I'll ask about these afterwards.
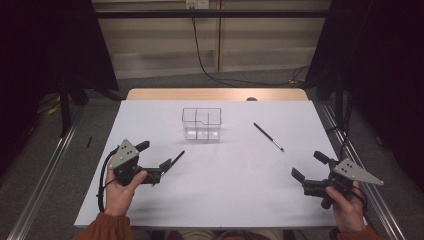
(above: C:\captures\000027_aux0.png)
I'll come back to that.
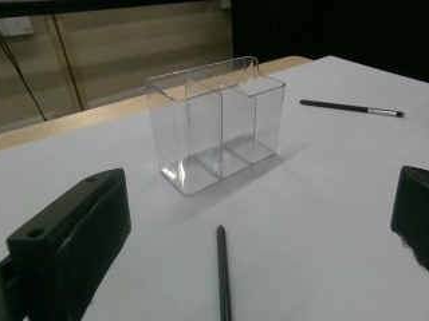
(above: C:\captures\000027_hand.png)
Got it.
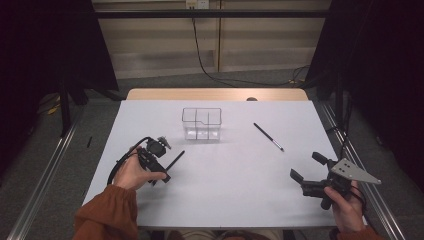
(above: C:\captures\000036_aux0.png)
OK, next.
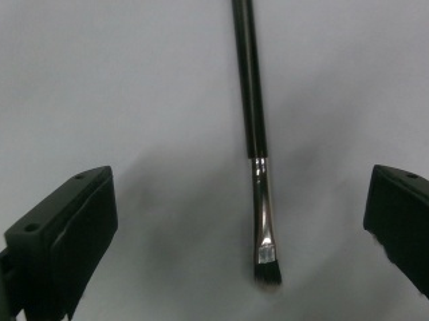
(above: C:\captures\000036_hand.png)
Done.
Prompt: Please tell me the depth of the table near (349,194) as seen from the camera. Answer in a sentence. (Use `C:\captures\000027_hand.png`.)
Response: The depth is 28.0 cm.

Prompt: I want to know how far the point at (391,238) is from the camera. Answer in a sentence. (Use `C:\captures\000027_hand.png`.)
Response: The point at (391,238) sits about 23.5 cm away.

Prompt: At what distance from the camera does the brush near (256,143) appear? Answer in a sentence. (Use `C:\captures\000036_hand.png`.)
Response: I'd say 11.0 cm.

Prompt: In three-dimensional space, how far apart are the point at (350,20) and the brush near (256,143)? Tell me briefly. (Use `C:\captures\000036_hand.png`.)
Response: Looks like 5.8 cm.

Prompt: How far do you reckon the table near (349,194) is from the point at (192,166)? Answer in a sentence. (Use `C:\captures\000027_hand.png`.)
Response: It comes to 15.7 cm.

